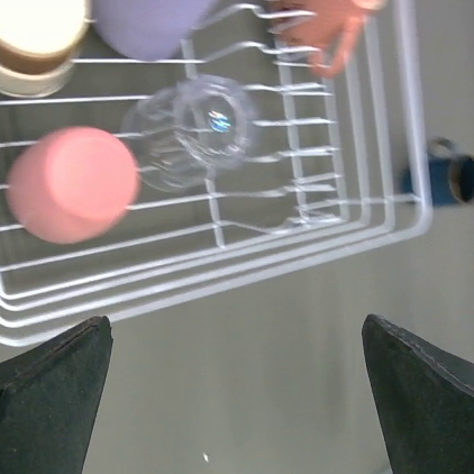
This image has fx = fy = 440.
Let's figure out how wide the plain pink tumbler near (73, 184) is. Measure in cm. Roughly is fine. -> 6 centimeters.
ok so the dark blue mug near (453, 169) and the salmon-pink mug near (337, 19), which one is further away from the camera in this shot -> The dark blue mug.
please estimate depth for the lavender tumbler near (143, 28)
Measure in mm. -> 332 millimeters.
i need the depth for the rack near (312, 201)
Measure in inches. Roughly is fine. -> 20 inches.
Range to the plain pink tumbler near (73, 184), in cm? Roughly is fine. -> 25 centimeters.
